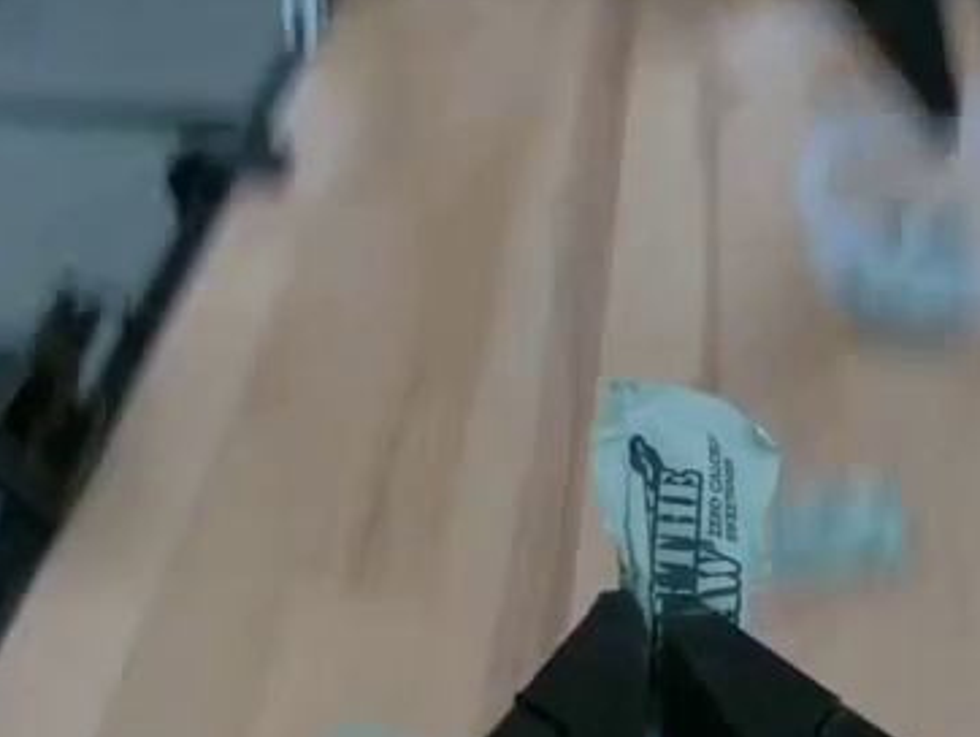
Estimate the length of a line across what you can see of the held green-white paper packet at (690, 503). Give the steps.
Physical size ≈ 2.3 cm
Endpoints: (596, 496), (771, 510)
Apparent size = √((771 - 596)² + (510 - 496)²) = 176 px
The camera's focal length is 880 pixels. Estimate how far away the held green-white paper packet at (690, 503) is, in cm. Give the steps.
Depth = focal length · physical size / apparent size = 880 · 2.3 / 176 = 11.5 cm
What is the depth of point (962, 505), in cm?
30.6
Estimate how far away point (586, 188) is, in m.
0.416
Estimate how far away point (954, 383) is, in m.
0.339
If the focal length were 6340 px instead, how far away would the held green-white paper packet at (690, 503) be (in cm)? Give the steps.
Depth = focal length · physical size / apparent size = 6340 · 2.3 / 176 = 82.9 cm
